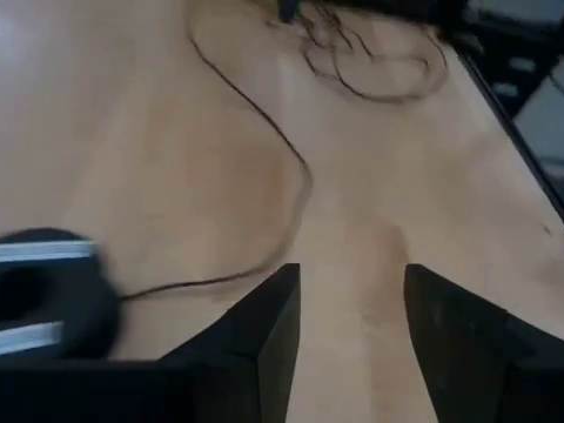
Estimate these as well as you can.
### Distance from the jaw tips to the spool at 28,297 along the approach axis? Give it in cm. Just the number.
3.6

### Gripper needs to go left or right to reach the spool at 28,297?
left

